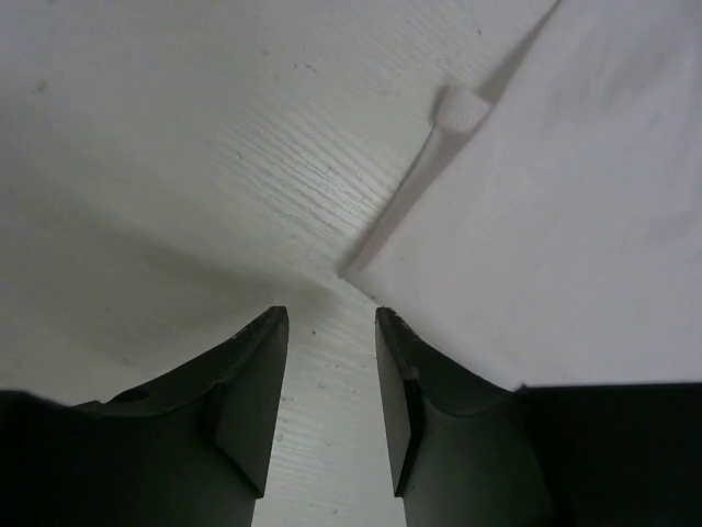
Prompt: quick check: pixel (51, 199) or pixel (511, 412) closer to cam?
Response: pixel (511, 412)

Prompt: What's the z-distance of pixel (680, 268) from the camera?
Response: 0.259 m

Prompt: Judging by depth only, is pixel (67, 447) nearer to the viewer than pixel (607, 293)? Return a boolean.
Response: true

Prompt: Tell me how far into the scene pixel (496, 174) sits, measured from the camera.
Response: 0.189 m

Prompt: Is pixel (556, 165) less than 0.1 m away from where the picture was taken? Return a boolean.
Response: false

Prompt: Estimate the true distance between pixel (51, 199) and pixel (680, 268).
Response: 0.323 m

Prompt: how far pixel (496, 174) from pixel (556, 165)
Response: 0.037 m

